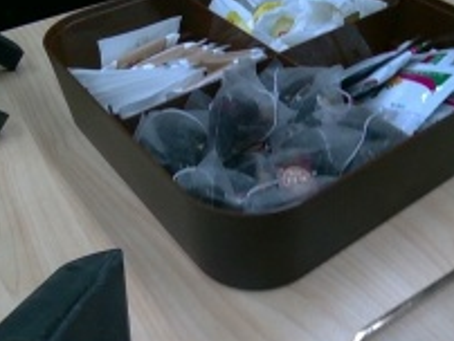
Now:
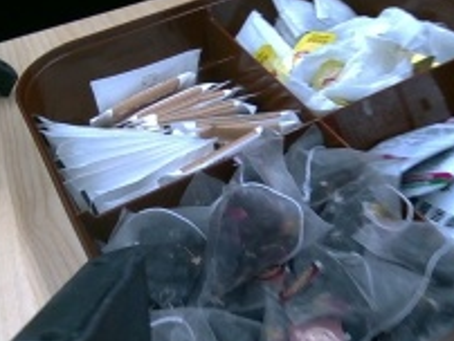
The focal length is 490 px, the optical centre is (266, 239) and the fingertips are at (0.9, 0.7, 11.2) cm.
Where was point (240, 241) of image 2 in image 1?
[233, 124]
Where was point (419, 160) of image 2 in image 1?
[353, 73]
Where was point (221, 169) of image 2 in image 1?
[210, 88]
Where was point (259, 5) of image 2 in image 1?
out of view
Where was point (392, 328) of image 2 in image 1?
[344, 168]
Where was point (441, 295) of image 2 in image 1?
[376, 146]
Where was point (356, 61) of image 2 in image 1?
[301, 18]
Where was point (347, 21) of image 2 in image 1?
out of view
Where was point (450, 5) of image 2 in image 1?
out of view
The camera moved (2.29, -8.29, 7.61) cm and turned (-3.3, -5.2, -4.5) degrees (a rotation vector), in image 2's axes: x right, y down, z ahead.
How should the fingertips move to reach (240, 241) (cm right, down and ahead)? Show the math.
Match in image 1: (233, 124)
Lens distortion: small
Corrected for the turn = (233, 124) rotated by (3.3, 5.2, 4.5) degrees = (288, 93)
Disparity in y = 93 − 241 = -148 px
Pixels from centre = 93 − 239 = -146 px
Depth = (focal length × move down − pixels from centre × move ahead) / disparity = (490 × (-8.29) − (-146) × 7.61) / (-148) = (-4062.1 − (-1111.06)) / (-148) = -2951.04 / (-148) = 19.9 cm
Right of the camera = (x − centre x) × depth / focal length = (240 − 266) × 19.9 / 490 = -1.1 cm
Down from the camera = (y − centre y) × depth / focal length = (241 − 239) × 19.9 / 490 = 0.1 cm
Offset = (right, down, depth) − fingertips = (-1.1, 0.1, 19.9) − (0.9, 0.7, 11.2) = (-2.0, -0.6, 8.7) cm
If I closed now, would that point be between the fingertips? no
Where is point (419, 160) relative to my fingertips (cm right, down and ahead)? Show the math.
Match in image 1: (353, 73)
Lens distortion: small
Corrected for the turn = (353, 73) rotated by (3.3, 5.2, 4.5) degrees = (417, 46)
Disparity in y = 46 − 160 = -114 px
Pixels from centre = 46 − 239 = -193 px
Depth = (focal length × move down − pixels from centre × move ahead) / disparity = (490 × (-8.29) − (-193) × 7.61) / (-114) = (-4062.1 − (-1468.73)) / (-114) = -2593.37 / (-114) = 22.7 cm
Right of the camera = (x − centre x) × depth / focal length = (419 − 266) × 22.7 / 490 = 7.1 cm
Down from the camera = (y − centre y) × depth / focal length = (160 − 239) × 22.7 / 490 = -3.7 cm
Offset = (right, down, depth) − fingertips = (7.1, -3.7, 22.7) − (0.9, 0.7, 11.2) = (6.2, -4.4, 11.5) cm
If I closed now, would that point be between the fingertips? no
